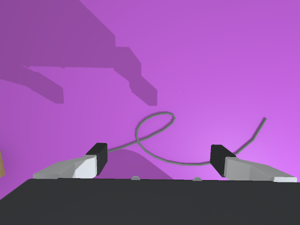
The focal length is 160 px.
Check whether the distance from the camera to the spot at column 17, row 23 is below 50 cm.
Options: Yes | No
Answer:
Yes
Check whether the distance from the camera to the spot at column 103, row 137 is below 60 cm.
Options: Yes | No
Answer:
Yes
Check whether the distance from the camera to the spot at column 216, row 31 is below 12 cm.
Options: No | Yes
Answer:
No
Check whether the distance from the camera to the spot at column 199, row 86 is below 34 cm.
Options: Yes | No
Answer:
Yes
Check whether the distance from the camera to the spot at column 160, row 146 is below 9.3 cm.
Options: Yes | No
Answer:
No
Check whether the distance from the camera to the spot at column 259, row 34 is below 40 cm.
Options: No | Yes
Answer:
Yes
